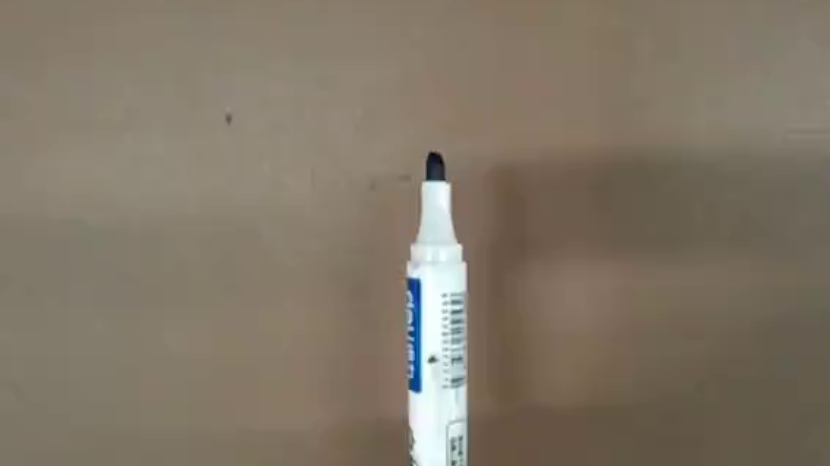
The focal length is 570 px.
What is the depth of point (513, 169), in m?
0.172
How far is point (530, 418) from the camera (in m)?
0.189
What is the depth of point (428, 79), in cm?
16.8
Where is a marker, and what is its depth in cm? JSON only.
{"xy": [436, 324], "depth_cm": 13.2}
